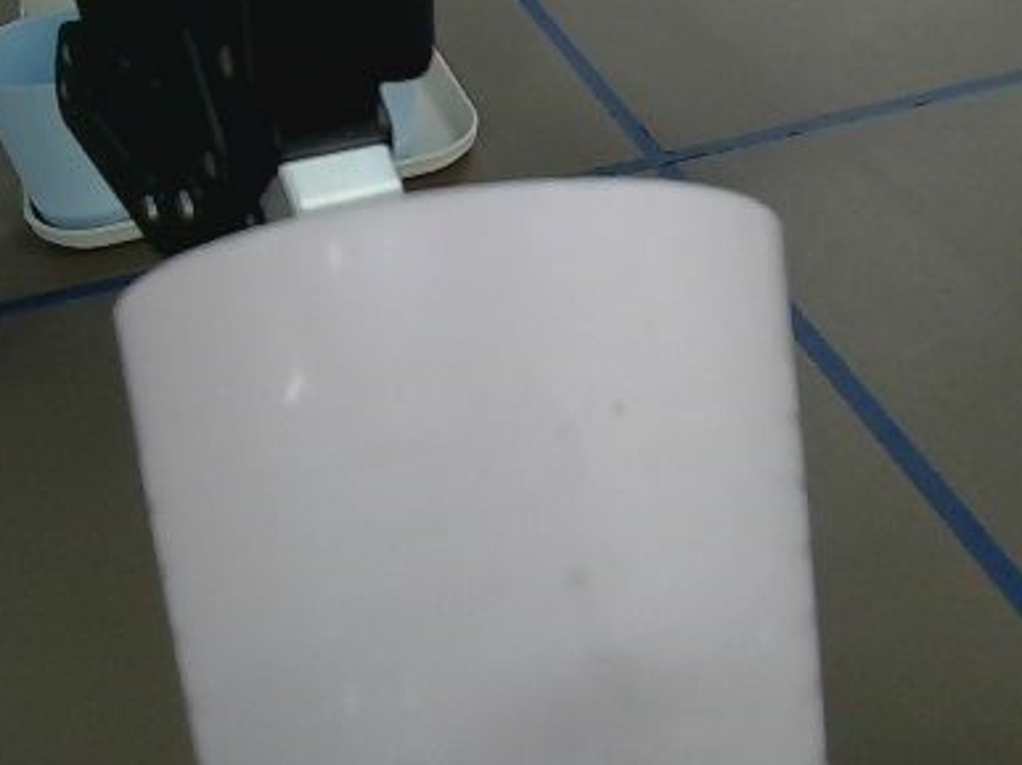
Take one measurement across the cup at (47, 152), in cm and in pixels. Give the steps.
Physical size ≈ 9.8 cm
Endpoints: (14, 21), (67, 229)
Apparent size = √((67 − 14)² + (229 − 21)²) = 215 px
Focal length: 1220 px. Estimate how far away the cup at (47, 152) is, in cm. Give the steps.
Distance from the camera = focal length × physical size ÷ apparent size = 1220 × 9.8 ÷ 215 = 55.6 cm
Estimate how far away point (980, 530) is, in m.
0.40
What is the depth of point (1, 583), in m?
0.41
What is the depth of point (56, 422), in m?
0.47
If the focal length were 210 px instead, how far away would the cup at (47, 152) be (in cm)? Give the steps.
Distance from the camera = focal length × physical size ÷ apparent size = 210 × 9.8 ÷ 215 = 9.6 cm
